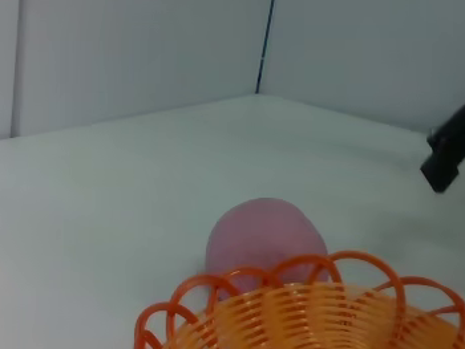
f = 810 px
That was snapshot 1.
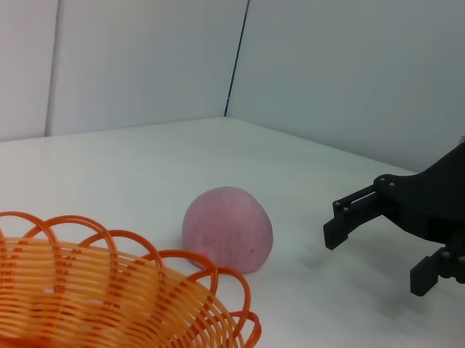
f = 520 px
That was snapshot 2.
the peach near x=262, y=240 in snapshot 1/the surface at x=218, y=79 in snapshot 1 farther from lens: The surface at x=218, y=79 in snapshot 1.
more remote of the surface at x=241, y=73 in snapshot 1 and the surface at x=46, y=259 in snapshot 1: The surface at x=241, y=73 in snapshot 1.
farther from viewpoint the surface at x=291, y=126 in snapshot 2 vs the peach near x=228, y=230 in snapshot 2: The surface at x=291, y=126 in snapshot 2.
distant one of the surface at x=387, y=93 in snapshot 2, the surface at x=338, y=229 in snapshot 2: The surface at x=387, y=93 in snapshot 2.
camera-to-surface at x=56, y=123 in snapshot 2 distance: 56.8cm.
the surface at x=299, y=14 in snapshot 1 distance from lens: 88.0cm.
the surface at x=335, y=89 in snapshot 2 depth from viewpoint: 79.3cm.
